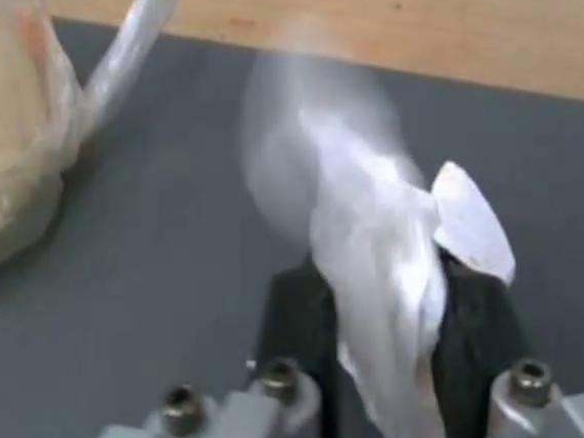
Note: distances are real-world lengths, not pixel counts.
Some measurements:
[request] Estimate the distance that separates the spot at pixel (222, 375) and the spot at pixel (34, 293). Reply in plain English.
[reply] Roughly 2.4 inches in a straight line.
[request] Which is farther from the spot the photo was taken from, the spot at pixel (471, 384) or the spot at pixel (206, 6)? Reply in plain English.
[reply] That's the spot at pixel (206, 6).
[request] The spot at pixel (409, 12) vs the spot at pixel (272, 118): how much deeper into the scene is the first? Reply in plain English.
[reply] About 2.3 inches.
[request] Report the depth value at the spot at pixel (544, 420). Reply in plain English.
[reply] I'd say 3.0 inches.
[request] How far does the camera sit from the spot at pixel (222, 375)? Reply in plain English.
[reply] The spot at pixel (222, 375) sits about 5.4 inches away.
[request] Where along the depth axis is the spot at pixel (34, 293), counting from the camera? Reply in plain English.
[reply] Approximately 6.0 inches.
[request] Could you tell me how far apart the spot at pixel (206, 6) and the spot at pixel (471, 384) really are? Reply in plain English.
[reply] ~8.1 inches
